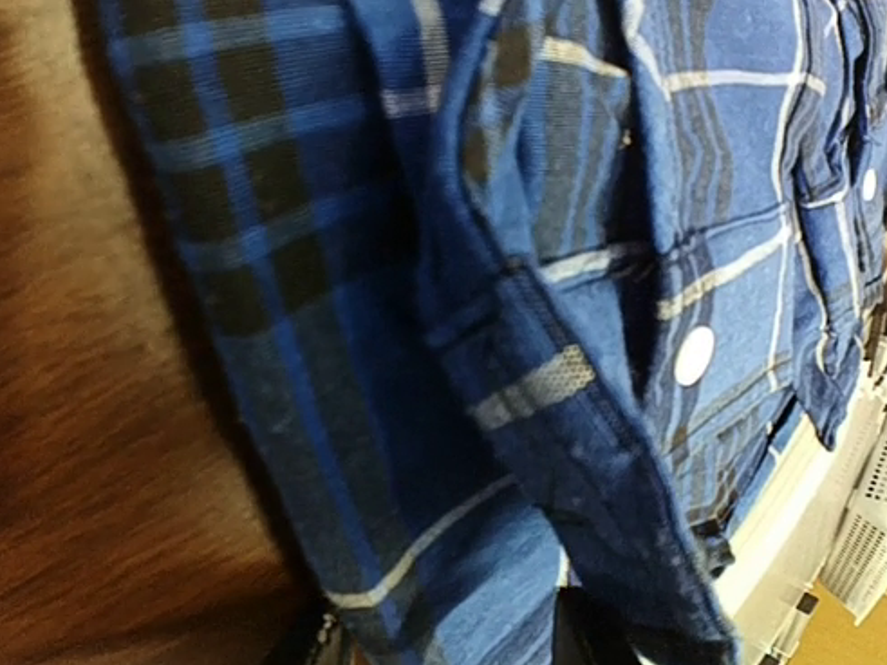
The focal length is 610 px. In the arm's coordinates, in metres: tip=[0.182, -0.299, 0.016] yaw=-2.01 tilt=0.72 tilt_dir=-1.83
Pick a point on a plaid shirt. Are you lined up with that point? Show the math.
Plaid shirt: pixel (515, 132)
Spot straight below the gripper: (445, 608)
Error right in the picture ~ 0.009 m
Error up in the picture ~ 0.076 m
Picture right, in the arm's axes = (cos(yaw), sin(yaw)) = (cos(-2.01), sin(-2.01)) = (-0.425, -0.905)
Picture up, in the arm's axes = (-sin(yaw), cos(yaw)) = (0.905, -0.425)
Move = error right * picture right + error up * picture up = 0.009 * (-0.425, -0.905) + 0.076 * (0.905, -0.425) = (0.065, -0.040) m
New position = tip + move = (0.182, -0.299) + (0.065, -0.040) = (0.247, -0.339) m
Distance to move = sqrt(0.065**2 + (-0.040)**2) = 0.076 m
Lined up (within 0.02 m)? 0.076 >= 0.02, so no
